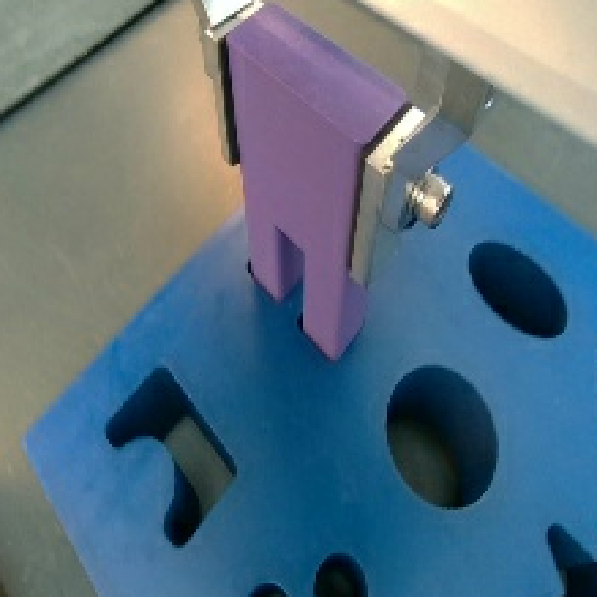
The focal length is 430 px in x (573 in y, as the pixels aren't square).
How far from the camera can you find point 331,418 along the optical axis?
0.171 m

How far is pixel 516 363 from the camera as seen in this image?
0.180 meters

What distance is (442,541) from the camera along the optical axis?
0.154 metres

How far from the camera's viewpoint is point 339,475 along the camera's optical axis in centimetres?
16.2

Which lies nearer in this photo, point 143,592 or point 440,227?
point 143,592

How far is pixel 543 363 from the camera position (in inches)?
7.09

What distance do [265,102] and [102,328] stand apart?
166 mm

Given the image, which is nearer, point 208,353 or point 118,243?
point 208,353

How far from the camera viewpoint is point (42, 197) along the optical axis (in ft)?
0.919

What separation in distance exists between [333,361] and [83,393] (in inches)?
4.14

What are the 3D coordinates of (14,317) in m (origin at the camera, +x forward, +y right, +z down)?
(0.244, -0.168, 0.009)

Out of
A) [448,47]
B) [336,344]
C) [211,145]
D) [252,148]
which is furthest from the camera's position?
[211,145]

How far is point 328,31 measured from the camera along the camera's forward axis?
35.5 cm

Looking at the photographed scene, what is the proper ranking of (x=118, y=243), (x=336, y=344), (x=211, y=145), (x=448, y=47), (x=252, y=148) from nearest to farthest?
(x=448, y=47) → (x=252, y=148) → (x=336, y=344) → (x=118, y=243) → (x=211, y=145)

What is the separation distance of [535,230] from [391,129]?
5.19 inches

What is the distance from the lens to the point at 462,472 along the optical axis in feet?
0.661

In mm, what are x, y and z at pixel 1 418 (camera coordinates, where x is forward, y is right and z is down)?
(220, -159, 48)

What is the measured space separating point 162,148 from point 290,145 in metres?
0.202

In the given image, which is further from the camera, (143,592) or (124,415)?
(124,415)

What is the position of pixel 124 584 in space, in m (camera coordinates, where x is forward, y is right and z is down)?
(0.147, -0.061, 0.075)

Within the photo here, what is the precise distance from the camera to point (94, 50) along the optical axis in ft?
1.115

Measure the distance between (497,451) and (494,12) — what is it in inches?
5.25

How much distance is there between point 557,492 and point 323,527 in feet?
0.285
